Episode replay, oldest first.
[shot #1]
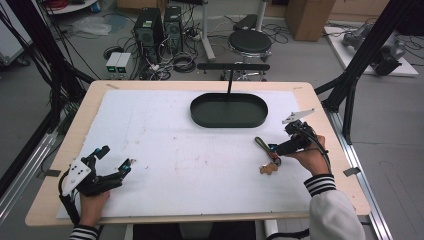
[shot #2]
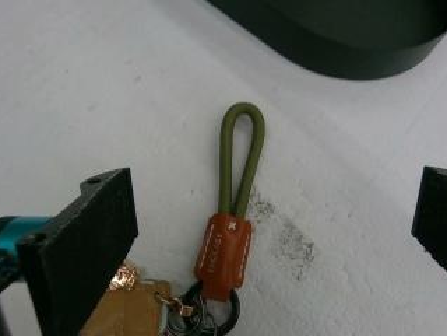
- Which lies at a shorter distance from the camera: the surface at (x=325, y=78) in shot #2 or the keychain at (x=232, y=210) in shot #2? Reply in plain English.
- The keychain at (x=232, y=210) in shot #2, I think.
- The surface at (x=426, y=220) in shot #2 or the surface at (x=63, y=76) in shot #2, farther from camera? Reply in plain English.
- The surface at (x=63, y=76) in shot #2 is further.
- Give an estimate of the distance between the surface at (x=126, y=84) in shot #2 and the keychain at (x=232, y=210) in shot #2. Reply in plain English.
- Roughly 0.103 m.
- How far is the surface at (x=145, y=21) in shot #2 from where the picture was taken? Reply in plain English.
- The camera is 0.208 m from the surface at (x=145, y=21) in shot #2.
